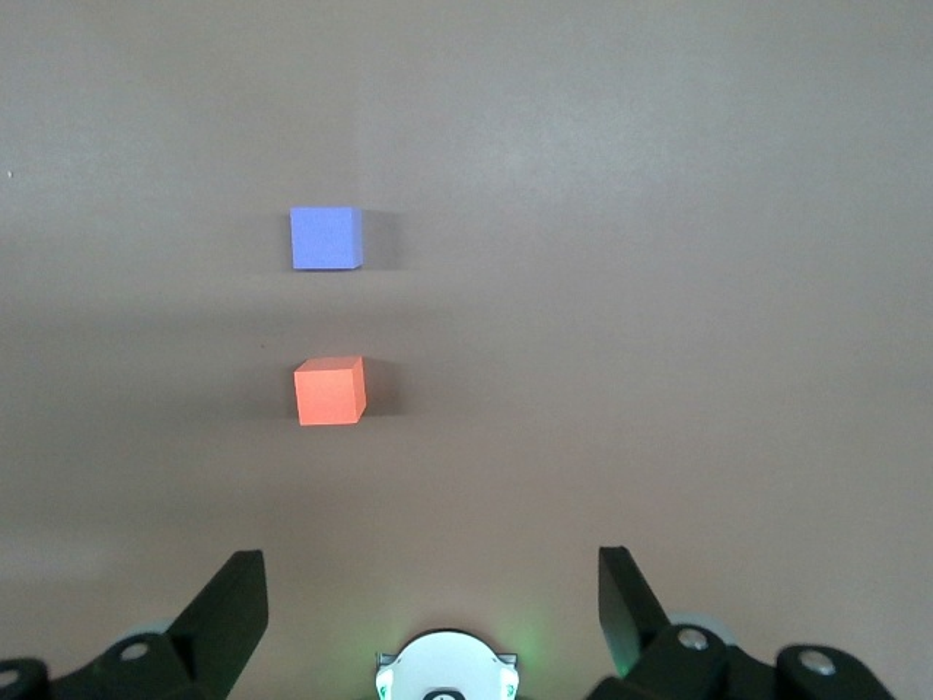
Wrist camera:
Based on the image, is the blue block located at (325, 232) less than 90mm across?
yep
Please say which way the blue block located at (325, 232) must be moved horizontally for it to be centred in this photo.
right
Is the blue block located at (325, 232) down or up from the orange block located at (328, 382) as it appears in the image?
up
